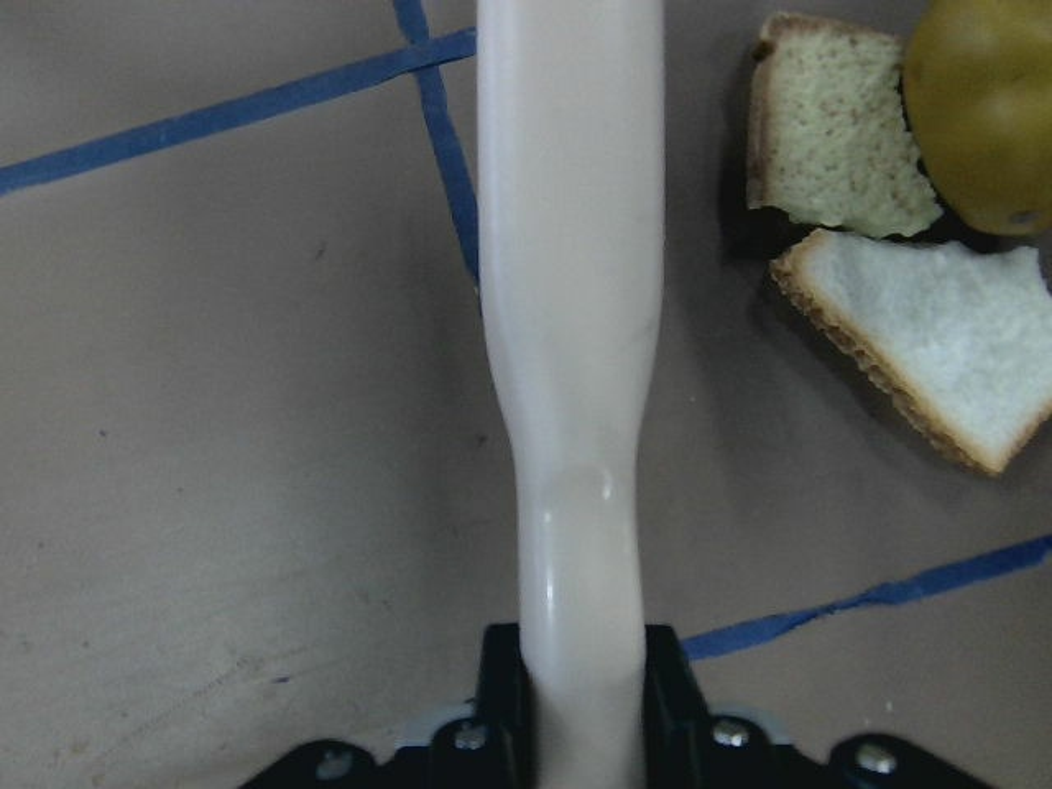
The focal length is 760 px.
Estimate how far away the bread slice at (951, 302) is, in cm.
25.9
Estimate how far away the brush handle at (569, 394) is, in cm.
14.5
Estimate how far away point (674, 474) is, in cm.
28.8
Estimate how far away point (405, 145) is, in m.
0.28
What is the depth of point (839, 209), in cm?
26.3
